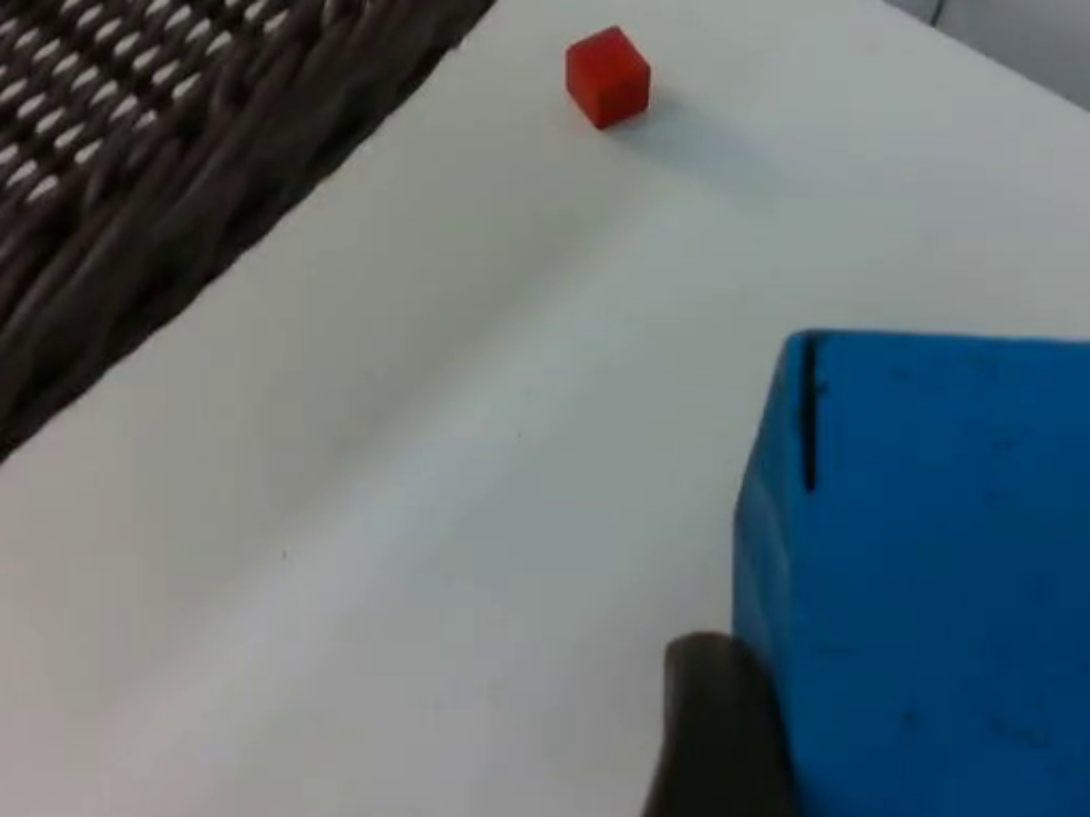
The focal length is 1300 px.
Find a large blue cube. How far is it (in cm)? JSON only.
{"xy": [990, 570], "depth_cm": 9.8}
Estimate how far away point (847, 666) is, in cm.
9.5
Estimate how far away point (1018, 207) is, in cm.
58.6
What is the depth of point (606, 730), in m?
0.46
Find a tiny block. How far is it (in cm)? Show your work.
Location: (606, 77)
Opposite edges: (588, 38), (629, 120)
Size in pixels = √((629 - 588)² + (120 - 38)²) = 92 px
Physical size ≈ 4.2 cm
Depth = focal length · physical size / size in pixels = 1300 · 4.2 / 92 = 59.3 cm
